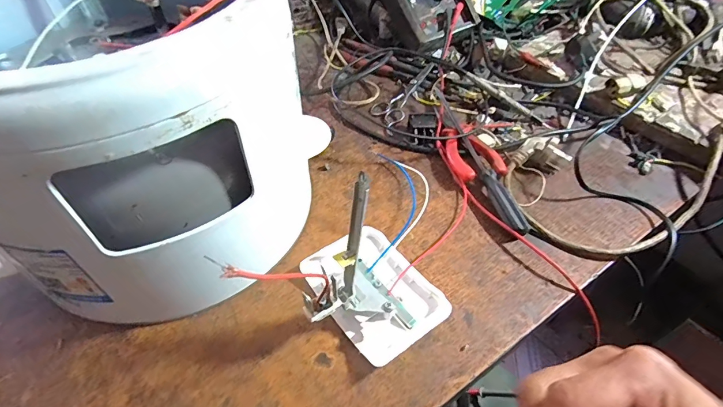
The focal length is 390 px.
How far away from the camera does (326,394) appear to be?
27.8cm

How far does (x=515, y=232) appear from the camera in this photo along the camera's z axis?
1.176 ft

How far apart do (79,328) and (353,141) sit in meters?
0.315

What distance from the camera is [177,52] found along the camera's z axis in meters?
0.195

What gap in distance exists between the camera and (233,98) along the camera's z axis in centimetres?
22.4

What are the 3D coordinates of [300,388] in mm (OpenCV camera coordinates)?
(-44, 133, 280)

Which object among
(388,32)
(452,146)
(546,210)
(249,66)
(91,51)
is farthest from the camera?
(388,32)

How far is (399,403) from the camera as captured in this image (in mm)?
276

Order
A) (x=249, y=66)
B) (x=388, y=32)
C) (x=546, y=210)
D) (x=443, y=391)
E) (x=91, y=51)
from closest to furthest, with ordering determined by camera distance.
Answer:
(x=249, y=66), (x=443, y=391), (x=91, y=51), (x=546, y=210), (x=388, y=32)

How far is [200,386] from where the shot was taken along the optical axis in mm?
281

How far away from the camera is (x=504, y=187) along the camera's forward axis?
1.301 feet

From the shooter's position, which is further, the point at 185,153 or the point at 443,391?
the point at 443,391

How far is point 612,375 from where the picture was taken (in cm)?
19.3

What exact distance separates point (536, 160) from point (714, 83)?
278 millimetres

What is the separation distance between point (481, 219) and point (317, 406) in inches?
8.86

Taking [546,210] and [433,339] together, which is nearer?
[433,339]

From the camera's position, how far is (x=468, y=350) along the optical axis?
0.984 ft

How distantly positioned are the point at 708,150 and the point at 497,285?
0.960 feet

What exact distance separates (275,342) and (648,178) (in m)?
0.421

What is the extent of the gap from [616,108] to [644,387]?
39.5cm

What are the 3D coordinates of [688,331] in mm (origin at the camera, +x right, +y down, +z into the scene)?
(785, 308, 940)

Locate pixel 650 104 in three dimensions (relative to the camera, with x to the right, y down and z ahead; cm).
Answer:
(34.0, -11.7, 46.0)

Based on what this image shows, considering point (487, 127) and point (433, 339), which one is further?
point (487, 127)
